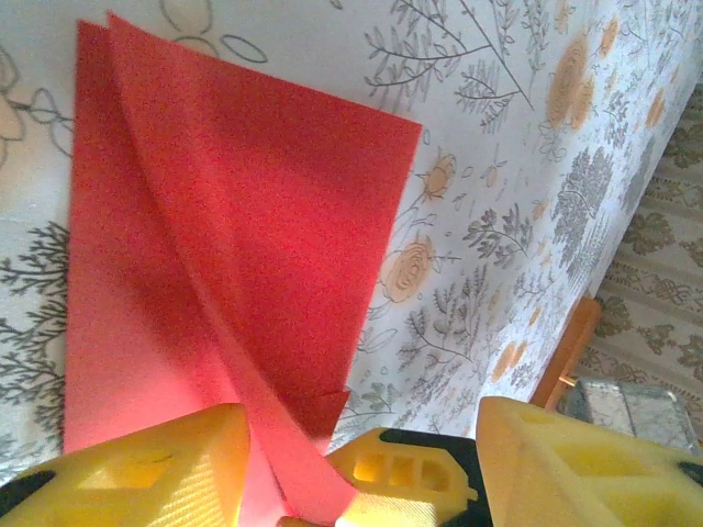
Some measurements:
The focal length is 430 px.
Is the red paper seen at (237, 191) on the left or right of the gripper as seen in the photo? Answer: left
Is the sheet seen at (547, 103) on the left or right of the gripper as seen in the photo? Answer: right
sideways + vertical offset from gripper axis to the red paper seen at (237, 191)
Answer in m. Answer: Shift 0.029 metres left and 0.044 metres up.
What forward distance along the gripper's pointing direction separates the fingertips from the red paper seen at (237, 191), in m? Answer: 0.025 metres in the pointing direction.
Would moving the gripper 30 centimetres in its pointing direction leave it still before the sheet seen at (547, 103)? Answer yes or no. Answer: No
